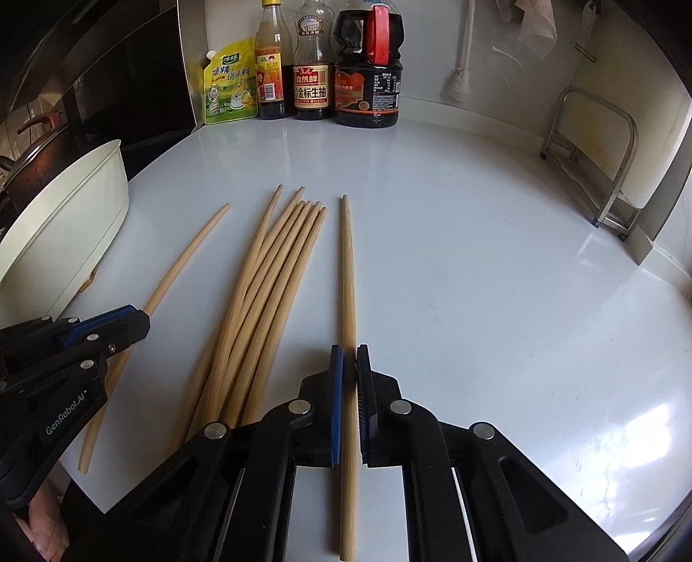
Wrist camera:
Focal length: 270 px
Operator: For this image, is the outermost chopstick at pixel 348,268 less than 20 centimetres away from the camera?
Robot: yes
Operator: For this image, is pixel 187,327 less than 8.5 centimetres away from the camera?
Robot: no
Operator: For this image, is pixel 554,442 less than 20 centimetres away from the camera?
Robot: yes
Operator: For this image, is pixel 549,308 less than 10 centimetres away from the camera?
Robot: no
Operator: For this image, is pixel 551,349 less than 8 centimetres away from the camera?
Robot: no
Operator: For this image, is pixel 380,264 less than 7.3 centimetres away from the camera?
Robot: no
